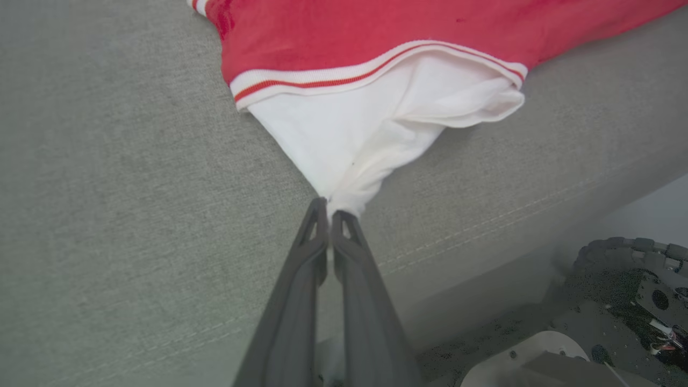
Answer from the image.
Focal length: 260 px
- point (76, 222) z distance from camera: 0.13m
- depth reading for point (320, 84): 0.15m
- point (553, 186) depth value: 0.16m
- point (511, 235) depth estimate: 0.16m
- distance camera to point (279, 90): 0.15m
